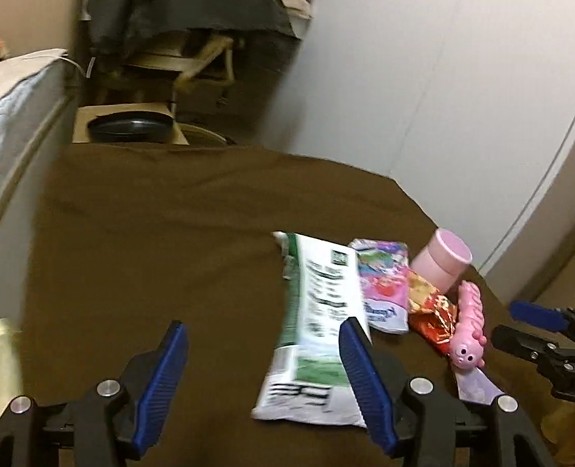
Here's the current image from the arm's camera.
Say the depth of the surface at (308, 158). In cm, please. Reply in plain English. The z-distance from the camera to the surface at (308, 158) is 42.3 cm.
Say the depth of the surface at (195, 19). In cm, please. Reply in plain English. The z-distance from the camera to the surface at (195, 19) is 71.4 cm.
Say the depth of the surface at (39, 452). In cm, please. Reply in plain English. The z-distance from the camera to the surface at (39, 452) is 4.2 cm.
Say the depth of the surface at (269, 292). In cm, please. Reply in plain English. The z-distance from the camera to the surface at (269, 292) is 24.2 cm.
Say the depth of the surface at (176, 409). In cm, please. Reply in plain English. The z-distance from the camera to the surface at (176, 409) is 14.8 cm.
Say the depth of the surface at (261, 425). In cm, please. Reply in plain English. The z-distance from the camera to the surface at (261, 425) is 15.8 cm.
